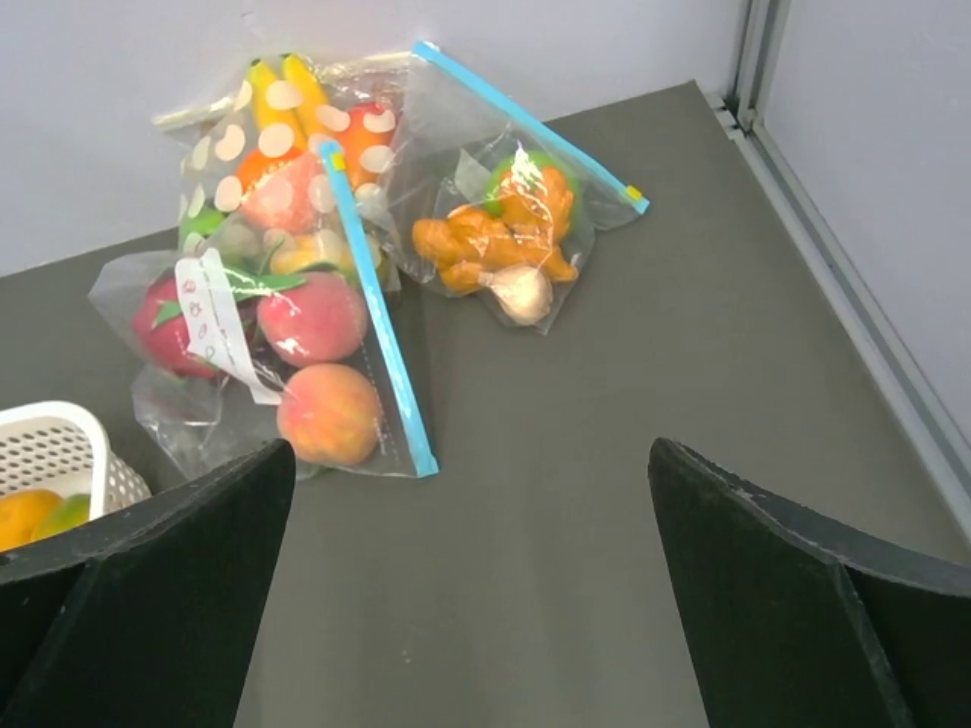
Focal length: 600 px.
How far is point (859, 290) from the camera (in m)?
0.45
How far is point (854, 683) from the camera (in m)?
0.07
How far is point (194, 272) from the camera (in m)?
0.40
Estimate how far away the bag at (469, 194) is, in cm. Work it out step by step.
True size ≈ 17.0 cm
Endpoints: (394, 141), (578, 272)
Size in pixels = √((578 - 394)² + (272 - 141)²) = 226 px
Distance = focal length × true size / size in pixels = 600 × 17.0 / 226 = 45.1 cm
